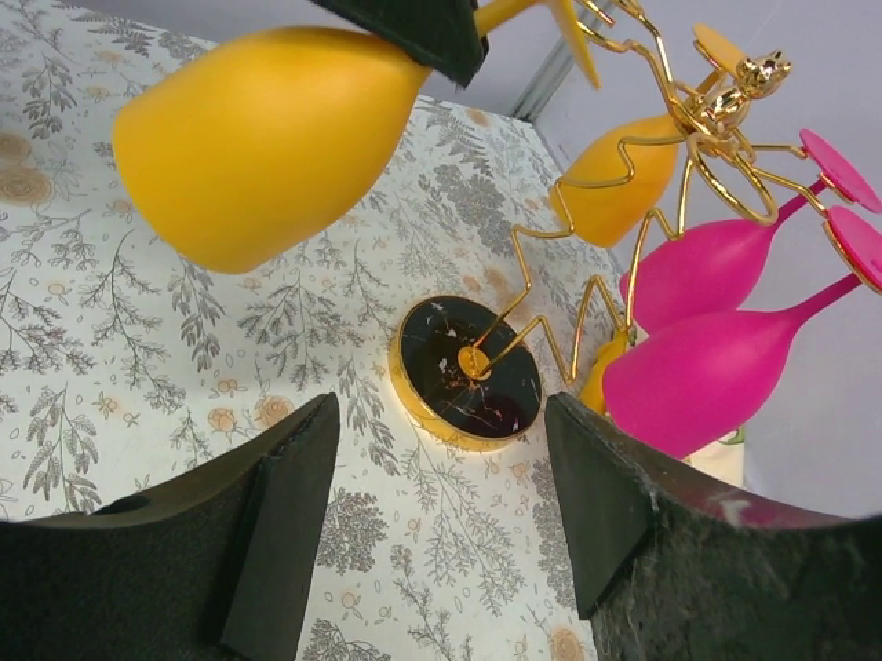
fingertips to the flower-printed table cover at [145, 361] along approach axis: 142 mm
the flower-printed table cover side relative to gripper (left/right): Left
